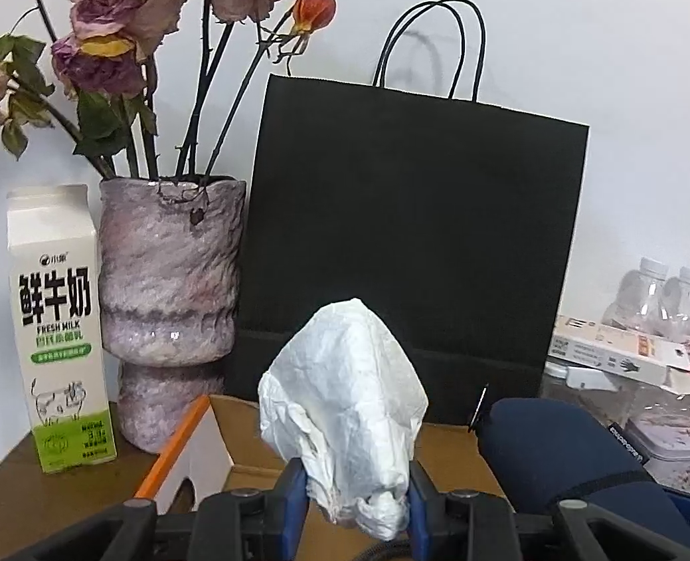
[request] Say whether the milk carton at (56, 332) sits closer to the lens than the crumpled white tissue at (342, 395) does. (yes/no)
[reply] No.
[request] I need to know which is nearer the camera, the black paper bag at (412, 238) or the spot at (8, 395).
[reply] The black paper bag at (412, 238).
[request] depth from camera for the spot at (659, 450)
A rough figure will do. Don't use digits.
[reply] Thirty-nine centimetres.
